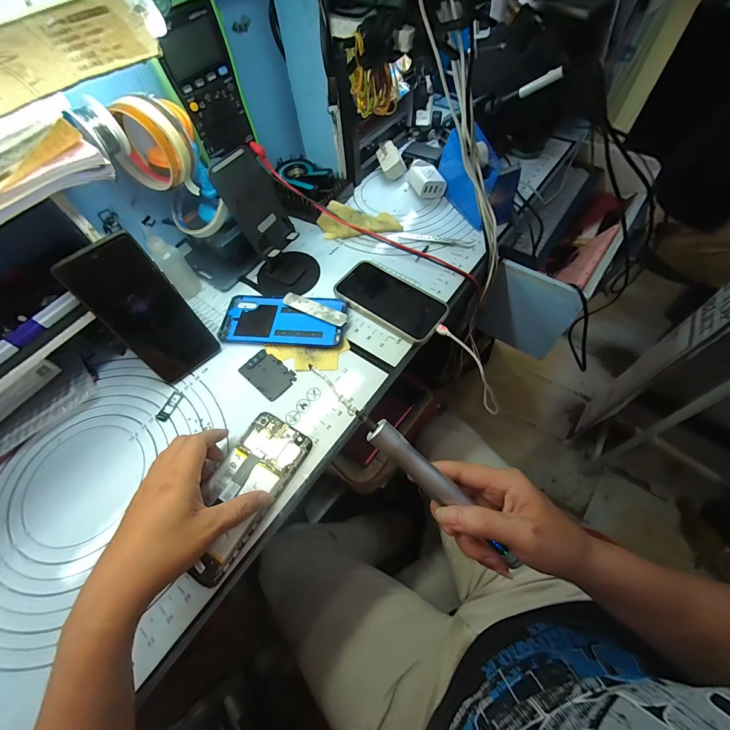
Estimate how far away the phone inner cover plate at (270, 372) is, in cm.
41.2
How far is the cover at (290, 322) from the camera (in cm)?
44.7
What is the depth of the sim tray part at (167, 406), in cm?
39.8
